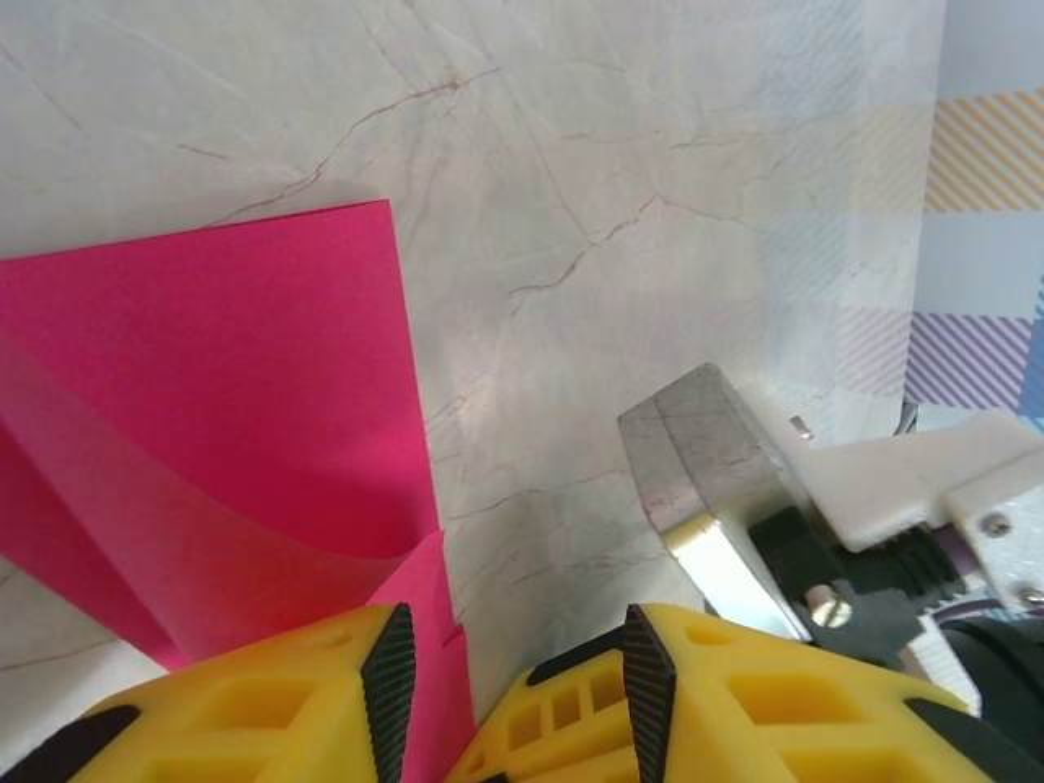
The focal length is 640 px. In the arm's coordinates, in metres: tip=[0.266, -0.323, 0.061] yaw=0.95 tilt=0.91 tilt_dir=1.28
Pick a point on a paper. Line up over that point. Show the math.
Paper: at (216, 482)
Spot straight below the gripper: (338, 553)
Error right in the image: about -0.021 m
Error up in the image: about 0.019 m
Image right, in the arm's axes = (cos(yaw), sin(yaw)) = (cos(0.95), sin(0.95)) = (0.582, 0.813)
Image up, in the arm's axes = (-sin(yaw), cos(yaw)) = (-0.813, 0.582)
Move = error right * image right + error up * image up = -0.021 * (0.582, 0.813) + 0.019 * (-0.813, 0.582) = (-0.028, -0.006) m
Target = tip + move = (0.266, -0.323) + (-0.028, -0.006) = (0.238, -0.329) m
Distance to move = sqrt((-0.028)^2 + (-0.006)^2) = 0.029 m
Already lined up (within 0.02 m)? 0.029 >= 0.02, so no
